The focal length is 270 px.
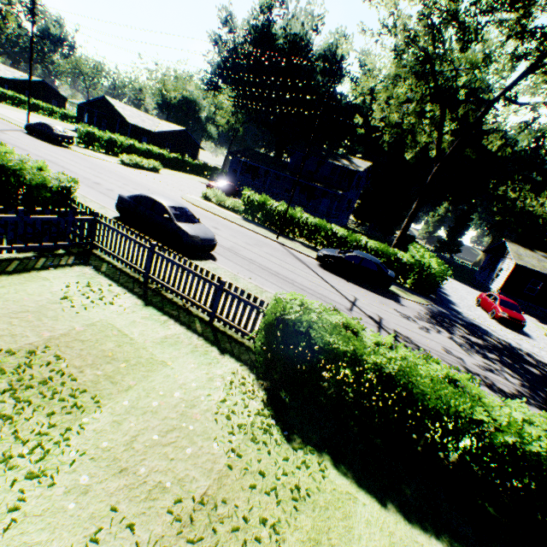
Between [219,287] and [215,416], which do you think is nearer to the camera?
[215,416]

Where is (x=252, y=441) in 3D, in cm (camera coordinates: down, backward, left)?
(280, -457, 35)

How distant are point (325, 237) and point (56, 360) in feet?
64.1

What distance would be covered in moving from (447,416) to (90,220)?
33.9 feet

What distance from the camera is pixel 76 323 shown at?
571cm

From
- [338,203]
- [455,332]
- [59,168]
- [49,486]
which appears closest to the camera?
[49,486]

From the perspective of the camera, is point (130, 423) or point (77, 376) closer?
point (130, 423)

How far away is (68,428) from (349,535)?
13.6 ft

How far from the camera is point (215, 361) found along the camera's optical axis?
20.0 feet

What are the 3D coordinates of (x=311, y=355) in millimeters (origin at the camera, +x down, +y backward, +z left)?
(1706, -5715, -795)

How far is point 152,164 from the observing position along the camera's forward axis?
107 ft

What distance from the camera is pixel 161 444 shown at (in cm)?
404

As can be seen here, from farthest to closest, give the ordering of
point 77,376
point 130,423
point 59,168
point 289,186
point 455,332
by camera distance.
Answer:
point 289,186
point 59,168
point 455,332
point 77,376
point 130,423

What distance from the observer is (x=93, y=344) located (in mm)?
5336

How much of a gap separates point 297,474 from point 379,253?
18.3m

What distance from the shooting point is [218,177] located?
181 feet

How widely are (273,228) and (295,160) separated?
70.6ft

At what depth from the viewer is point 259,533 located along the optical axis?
3.44 meters

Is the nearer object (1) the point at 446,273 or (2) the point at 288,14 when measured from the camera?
(1) the point at 446,273

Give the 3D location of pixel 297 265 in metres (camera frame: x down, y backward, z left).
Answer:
(-0.47, -15.88, -1.41)

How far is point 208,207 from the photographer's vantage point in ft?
75.5

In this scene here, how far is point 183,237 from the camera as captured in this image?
11109 millimetres

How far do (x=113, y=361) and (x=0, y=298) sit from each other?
290 centimetres
